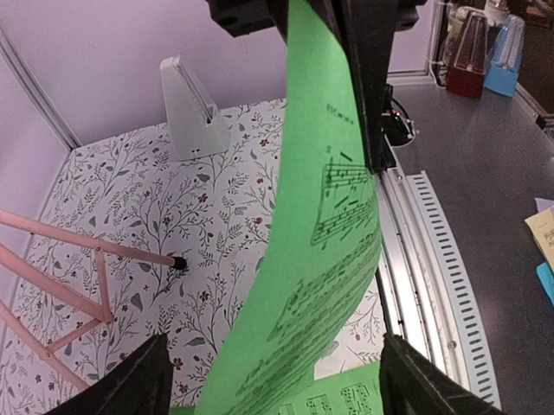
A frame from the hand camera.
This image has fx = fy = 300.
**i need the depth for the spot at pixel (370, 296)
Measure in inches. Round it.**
about 14 inches

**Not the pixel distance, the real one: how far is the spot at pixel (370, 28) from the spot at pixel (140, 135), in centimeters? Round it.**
about 69 centimeters

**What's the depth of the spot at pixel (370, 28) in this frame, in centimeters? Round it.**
about 9 centimeters

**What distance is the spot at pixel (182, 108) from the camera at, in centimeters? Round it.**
about 49 centimeters

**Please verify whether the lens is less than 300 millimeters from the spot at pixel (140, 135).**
no

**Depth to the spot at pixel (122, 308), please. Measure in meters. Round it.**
about 0.40 meters

